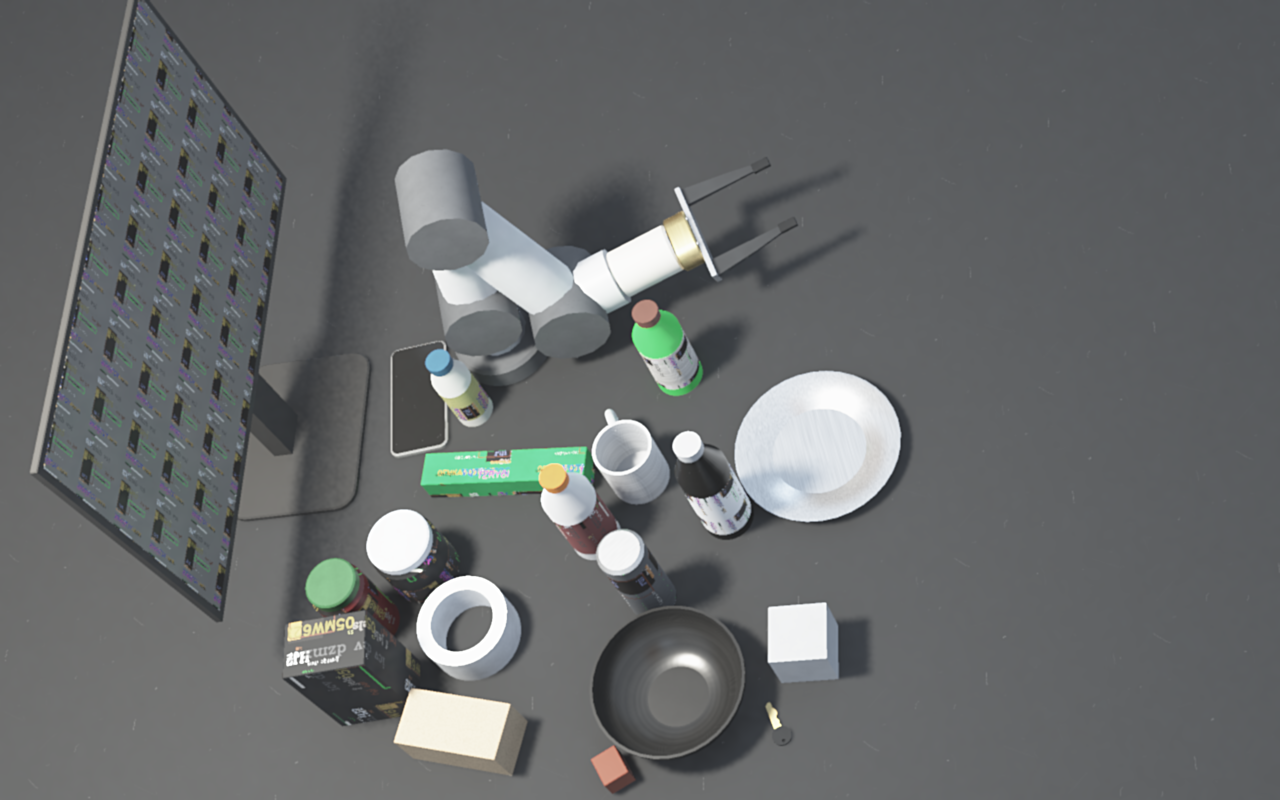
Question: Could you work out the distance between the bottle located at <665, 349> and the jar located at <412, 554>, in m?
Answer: About 0.37 metres.

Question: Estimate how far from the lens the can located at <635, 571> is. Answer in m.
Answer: About 1.98 metres.

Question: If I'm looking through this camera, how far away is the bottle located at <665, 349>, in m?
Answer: About 2.14 metres.

